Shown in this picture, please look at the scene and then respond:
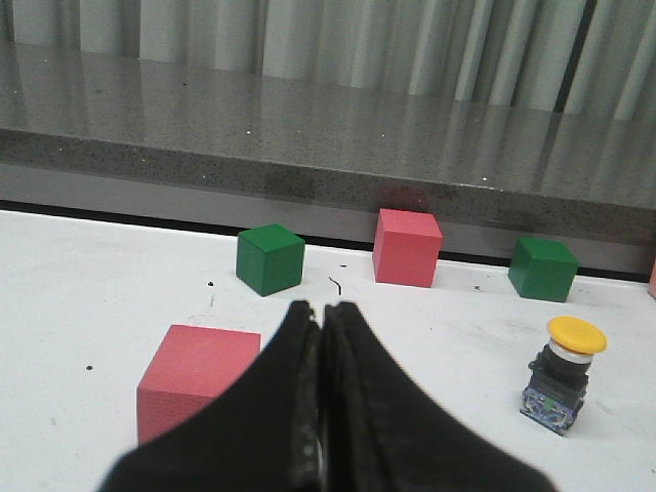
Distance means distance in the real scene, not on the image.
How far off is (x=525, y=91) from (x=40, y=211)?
1010 millimetres

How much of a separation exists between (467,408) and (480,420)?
1.2 cm

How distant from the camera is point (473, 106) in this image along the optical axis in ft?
3.583

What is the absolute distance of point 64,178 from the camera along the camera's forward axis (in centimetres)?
57.1

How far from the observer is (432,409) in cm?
7.6

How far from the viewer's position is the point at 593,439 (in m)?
0.360

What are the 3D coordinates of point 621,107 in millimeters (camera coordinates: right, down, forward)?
(660, -262, 1143)

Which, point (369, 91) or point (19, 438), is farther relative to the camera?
point (369, 91)

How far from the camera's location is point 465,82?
3.706 ft

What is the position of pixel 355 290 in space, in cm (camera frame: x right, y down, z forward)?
(2.7, 6.8, 50.6)

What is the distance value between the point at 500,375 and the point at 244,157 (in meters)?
0.338

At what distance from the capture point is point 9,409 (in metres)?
0.323

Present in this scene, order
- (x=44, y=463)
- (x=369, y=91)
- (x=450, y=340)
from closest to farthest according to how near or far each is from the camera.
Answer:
(x=44, y=463)
(x=450, y=340)
(x=369, y=91)

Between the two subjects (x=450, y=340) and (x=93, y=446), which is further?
(x=450, y=340)

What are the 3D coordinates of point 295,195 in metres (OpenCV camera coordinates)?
(-0.037, -0.032, 0.569)

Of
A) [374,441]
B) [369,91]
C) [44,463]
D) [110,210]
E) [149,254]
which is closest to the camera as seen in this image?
[374,441]

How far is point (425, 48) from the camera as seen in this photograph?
109.8cm

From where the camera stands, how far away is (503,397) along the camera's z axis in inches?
15.34

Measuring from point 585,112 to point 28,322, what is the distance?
116.8 centimetres

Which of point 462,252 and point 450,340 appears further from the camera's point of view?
point 462,252

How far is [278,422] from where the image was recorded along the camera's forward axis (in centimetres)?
6.9

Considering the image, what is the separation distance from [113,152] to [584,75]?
3.317 ft

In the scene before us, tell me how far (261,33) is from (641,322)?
3.078 feet
